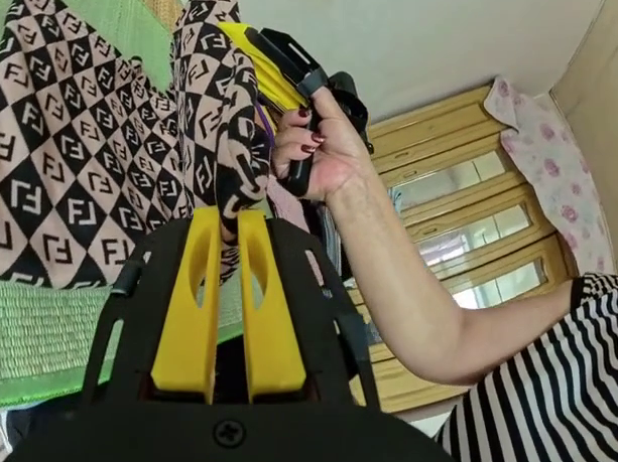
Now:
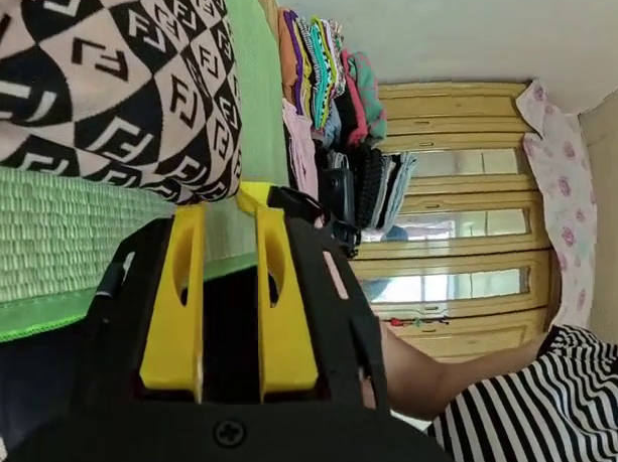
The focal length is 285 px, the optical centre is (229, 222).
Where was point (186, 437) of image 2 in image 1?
on the gripper
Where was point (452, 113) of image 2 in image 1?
[427, 137]
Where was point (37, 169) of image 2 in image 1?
[69, 288]
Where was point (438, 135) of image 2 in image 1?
[419, 162]
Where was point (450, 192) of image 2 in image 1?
[445, 212]
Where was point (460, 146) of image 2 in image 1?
[445, 165]
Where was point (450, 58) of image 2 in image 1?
[412, 87]
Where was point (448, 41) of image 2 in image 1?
[405, 72]
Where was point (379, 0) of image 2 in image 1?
[332, 56]
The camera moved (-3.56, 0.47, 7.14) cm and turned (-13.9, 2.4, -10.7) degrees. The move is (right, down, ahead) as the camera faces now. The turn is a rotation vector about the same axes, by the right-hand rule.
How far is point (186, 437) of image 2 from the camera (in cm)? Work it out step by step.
Same point in image 1: it moves with the camera, so can't triangulate
Depth by eye ≈ 4.6 cm
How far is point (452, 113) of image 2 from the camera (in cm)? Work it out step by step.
Same point in image 1: (427, 137)
Lens distortion: too large to triangulate
Depth by eye ≈ 122.2 cm
